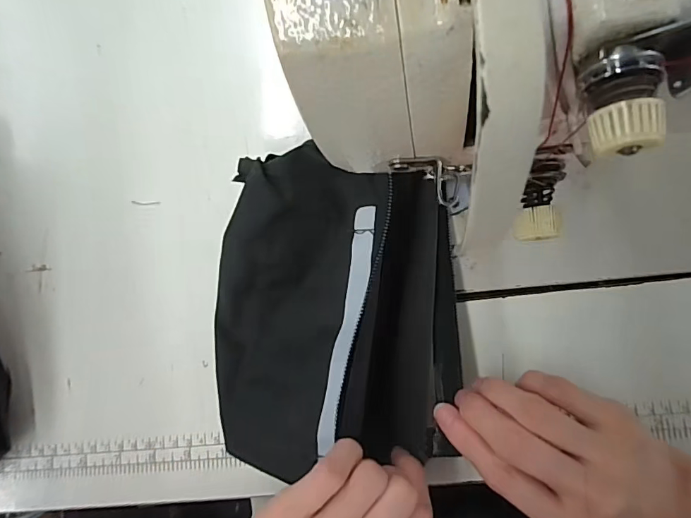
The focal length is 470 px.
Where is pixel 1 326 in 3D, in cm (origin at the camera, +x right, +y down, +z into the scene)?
(-24.9, 4.9, 36.2)

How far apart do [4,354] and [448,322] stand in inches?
12.53

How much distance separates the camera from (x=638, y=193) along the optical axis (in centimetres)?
28.0

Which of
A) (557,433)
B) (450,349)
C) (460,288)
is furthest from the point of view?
(460,288)

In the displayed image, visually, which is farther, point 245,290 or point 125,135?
point 125,135

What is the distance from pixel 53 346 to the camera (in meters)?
0.352

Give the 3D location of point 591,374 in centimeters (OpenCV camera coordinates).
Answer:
(15.2, 7.2, 28.0)

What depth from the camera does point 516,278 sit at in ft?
0.956

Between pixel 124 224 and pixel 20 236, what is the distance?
0.082 m

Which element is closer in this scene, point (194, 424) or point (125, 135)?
point (194, 424)

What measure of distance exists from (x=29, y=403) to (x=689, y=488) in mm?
421

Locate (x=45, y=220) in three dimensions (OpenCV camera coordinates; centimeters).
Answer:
(-21.6, -2.8, 35.8)

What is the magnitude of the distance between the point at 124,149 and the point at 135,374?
16.4cm

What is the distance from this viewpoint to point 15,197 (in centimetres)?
36.6

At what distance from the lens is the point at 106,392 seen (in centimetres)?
34.0

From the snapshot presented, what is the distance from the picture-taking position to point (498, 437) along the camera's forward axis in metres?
0.218

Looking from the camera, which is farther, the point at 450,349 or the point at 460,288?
the point at 460,288

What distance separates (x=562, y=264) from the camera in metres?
0.288

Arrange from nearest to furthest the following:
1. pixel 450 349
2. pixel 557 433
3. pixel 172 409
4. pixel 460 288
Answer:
pixel 557 433
pixel 450 349
pixel 460 288
pixel 172 409

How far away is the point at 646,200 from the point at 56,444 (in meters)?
0.428

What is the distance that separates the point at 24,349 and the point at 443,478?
1.014 feet

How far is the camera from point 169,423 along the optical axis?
0.330 metres

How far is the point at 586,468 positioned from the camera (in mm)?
207
